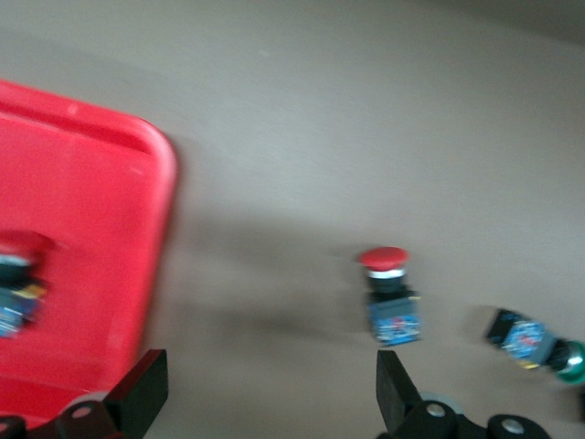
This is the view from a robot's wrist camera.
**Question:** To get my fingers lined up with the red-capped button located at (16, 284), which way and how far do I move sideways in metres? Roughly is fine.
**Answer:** 0.21 m left

